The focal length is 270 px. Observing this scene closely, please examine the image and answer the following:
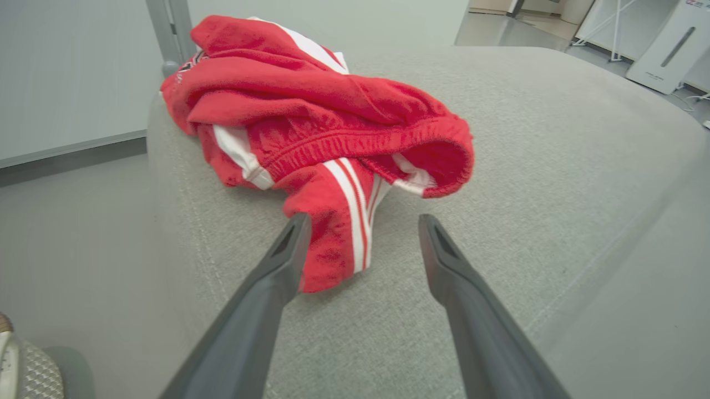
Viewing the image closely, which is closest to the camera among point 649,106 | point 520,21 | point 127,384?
point 127,384

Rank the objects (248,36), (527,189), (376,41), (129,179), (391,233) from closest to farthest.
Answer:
(391,233), (248,36), (527,189), (129,179), (376,41)

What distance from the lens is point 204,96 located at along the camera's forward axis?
21.9 centimetres

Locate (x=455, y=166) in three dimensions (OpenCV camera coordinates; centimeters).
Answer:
(6.1, -2.0, 16.3)

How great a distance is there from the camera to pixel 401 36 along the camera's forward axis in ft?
3.02

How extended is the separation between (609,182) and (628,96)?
38.9 cm

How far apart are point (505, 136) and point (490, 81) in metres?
0.18

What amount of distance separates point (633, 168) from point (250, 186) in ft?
1.52

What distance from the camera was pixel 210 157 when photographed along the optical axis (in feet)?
0.73

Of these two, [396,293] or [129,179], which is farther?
[129,179]

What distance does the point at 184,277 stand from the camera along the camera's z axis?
0.21 m

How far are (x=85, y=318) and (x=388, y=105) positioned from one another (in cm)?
59.6

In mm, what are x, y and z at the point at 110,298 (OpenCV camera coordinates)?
(-425, 174, 461)

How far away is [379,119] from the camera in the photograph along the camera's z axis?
17.1 centimetres

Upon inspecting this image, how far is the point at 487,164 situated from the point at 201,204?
11.08 inches

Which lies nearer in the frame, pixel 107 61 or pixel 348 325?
pixel 348 325

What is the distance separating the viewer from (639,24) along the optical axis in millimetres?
2115

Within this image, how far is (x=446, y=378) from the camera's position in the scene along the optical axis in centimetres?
16.1

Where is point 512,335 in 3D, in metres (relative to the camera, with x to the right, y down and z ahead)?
(0.037, 0.032, 0.062)

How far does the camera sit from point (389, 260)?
0.19 metres

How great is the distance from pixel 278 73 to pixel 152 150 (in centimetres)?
21.8

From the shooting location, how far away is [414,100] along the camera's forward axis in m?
0.16

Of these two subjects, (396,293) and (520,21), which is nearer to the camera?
(396,293)
